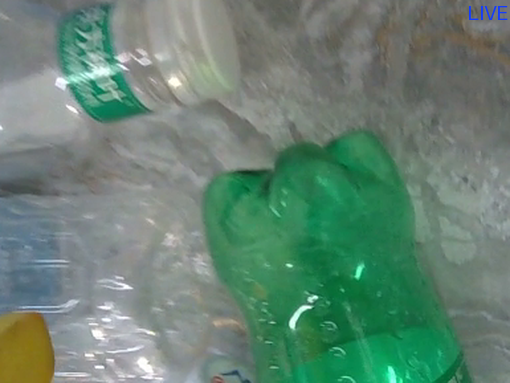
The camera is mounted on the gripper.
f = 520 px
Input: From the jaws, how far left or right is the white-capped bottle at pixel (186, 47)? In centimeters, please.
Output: 3.5 centimeters to the left
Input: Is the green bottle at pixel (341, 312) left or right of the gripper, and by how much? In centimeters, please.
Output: 1.0 centimeters to the right
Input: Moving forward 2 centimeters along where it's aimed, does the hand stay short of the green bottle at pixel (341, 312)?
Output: Yes
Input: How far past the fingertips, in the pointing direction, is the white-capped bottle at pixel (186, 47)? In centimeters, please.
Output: Around 8.5 centimeters
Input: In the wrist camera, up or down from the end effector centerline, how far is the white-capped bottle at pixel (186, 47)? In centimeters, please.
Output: 3.0 centimeters up
